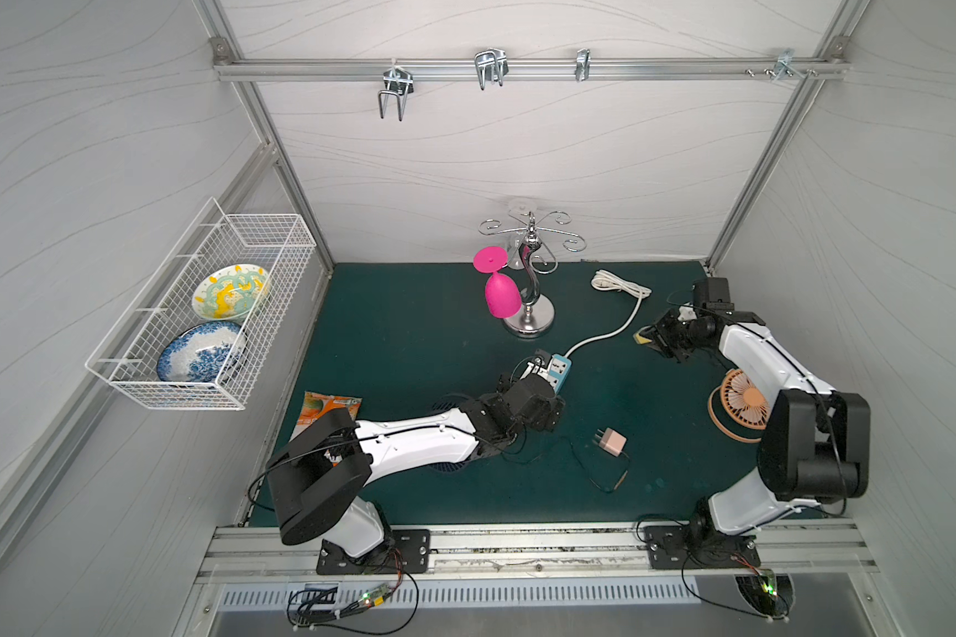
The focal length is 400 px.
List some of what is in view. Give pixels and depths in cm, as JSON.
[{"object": "pink USB plug adapter", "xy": [610, 439], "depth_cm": 86.5}, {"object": "pink plastic wine glass", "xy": [502, 296], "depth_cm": 93.3}, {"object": "blue white patterned plate", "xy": [198, 354], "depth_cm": 63.7}, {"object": "chrome glass holder stand", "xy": [530, 254], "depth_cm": 93.5}, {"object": "yellow green patterned plate", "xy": [226, 293], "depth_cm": 71.4}, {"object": "white power strip cable", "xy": [602, 280], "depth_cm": 115.9}]
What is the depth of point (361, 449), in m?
0.459
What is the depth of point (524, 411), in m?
0.643
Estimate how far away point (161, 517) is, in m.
0.654
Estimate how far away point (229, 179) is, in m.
0.834
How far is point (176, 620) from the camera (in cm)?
68.7
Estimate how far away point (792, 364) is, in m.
0.540
